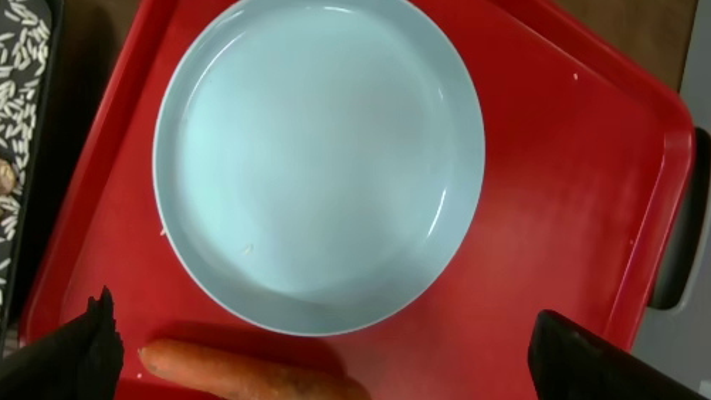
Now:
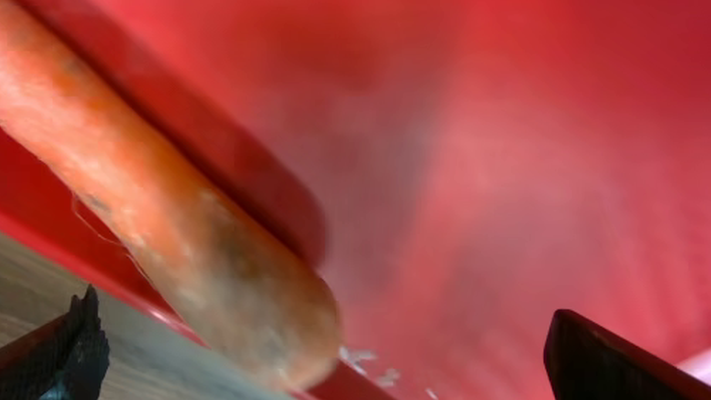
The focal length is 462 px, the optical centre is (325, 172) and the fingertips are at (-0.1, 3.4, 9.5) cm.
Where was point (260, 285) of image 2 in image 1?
[313, 392]
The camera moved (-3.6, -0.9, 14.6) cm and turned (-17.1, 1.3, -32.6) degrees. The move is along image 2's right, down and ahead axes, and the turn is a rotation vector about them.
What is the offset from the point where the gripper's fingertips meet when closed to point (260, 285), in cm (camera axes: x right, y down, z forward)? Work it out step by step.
In image 1: (313, 392)
Lens distortion: small
Corrected for the turn = (313, 392) rotated by (17.1, -1.3, 32.6) degrees = (233, 207)
Shift in y = 207 - 285 = -78 px
Pixels from centre = 207 - 172 = 35 px
Depth = (focal length × move down - pixels from centre × move ahead) / shift = (462 × (-0.9) - 35 × 14.6) / (-78) = (-415.8 - 511) / (-78) = -926.8 / (-78) = 11.9 cm
Right of the camera = (x - centre x) × depth / focal length = (260 - 325) × 11.9 / 462 = -1.7 cm
Down from the camera = (y - centre y) × depth / focal length = (285 - 172) × 11.9 / 462 = 2.9 cm
From the fingertips = (right, down, depth) - fingertips = (-1.7, 2.9, 11.9) - (-0.1, 3.4, 9.5) = (-1.6, -0.5, 2.4) cm
Between the fingers? no
